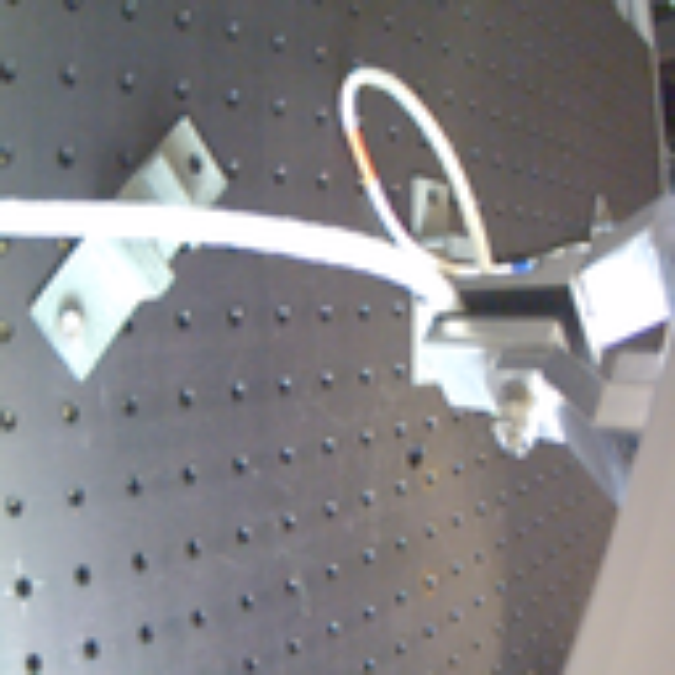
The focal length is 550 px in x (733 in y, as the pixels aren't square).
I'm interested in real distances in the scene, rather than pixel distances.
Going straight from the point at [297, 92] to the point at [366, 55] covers 5.2 centimeters.
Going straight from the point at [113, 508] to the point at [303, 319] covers 11.0 centimeters.
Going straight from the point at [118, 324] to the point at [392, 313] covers 15.1 centimeters.
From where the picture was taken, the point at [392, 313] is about 30.2 centimeters away.
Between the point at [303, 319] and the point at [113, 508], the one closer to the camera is the point at [113, 508].
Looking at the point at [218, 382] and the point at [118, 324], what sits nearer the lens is the point at [118, 324].
